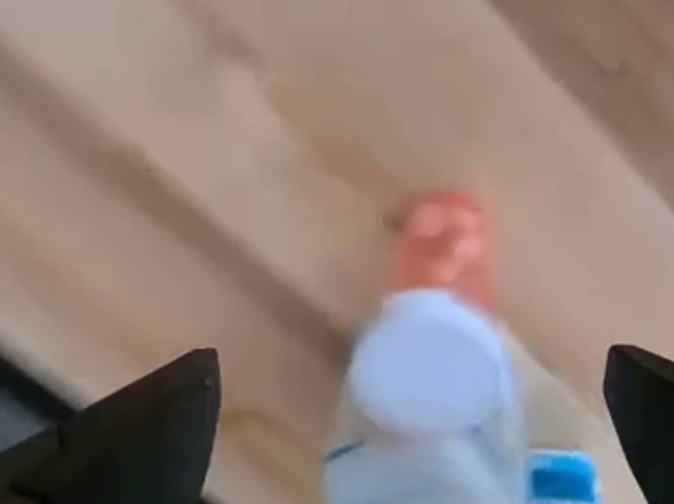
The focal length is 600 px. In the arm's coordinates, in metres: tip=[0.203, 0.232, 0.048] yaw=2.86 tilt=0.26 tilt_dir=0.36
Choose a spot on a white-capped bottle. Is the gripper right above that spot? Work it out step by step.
White-capped bottle: pixel (427, 379)
Spot straight below the gripper: (422, 370)
Gap right in the image ≈ 0.001 m
Gap up in the image ≈ 0.003 m
Image right, in the arm's axes = (cos(yaw), sin(yaw)) = (cos(2.86), sin(2.86)) = (-0.961, 0.278)
Image up, in the arm's axes = (-sin(yaw), cos(yaw)) = (-0.278, -0.961)
Move = gap right · image right + gap up · image up = 0.001 · (-0.961, 0.278) + 0.003 · (-0.278, -0.961) = (-0.002, -0.003) m
Target = tip + move = (0.203, 0.232) + (-0.002, -0.003) = (0.201, 0.229) m
Distance to move = √((-0.002)² + (-0.003)²) = 0.004 m
Lined up (within 0.02 m)? 0.004 < 0.02, so yes
